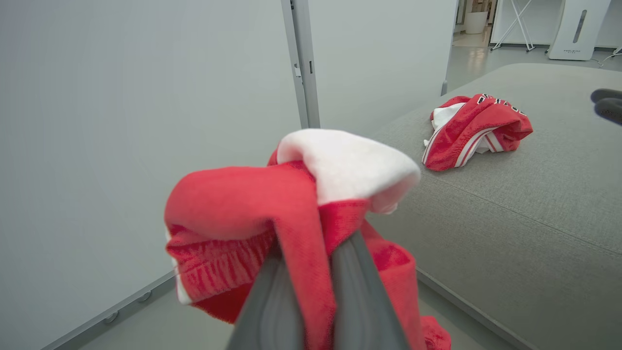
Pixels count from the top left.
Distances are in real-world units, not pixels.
Distance (point (480, 25), point (319, 100)): 458.6 cm.
camera depth of point (319, 100): 75.7 cm.
excess range of point (550, 17) relative to point (473, 167): 197.6 cm.
sensor-to-point (546, 170) distance: 36.6 cm.
depth to point (97, 277): 50.3 cm.
